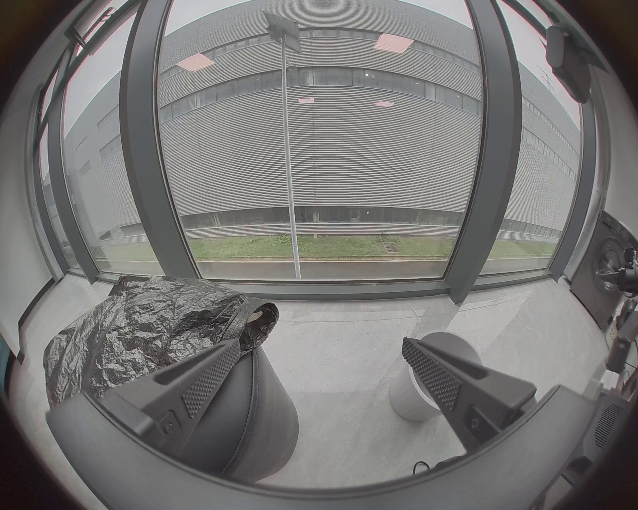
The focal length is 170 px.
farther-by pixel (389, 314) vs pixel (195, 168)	20 cm
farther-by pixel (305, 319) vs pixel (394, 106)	28 cm
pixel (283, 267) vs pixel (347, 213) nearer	Pixel (347, 213)
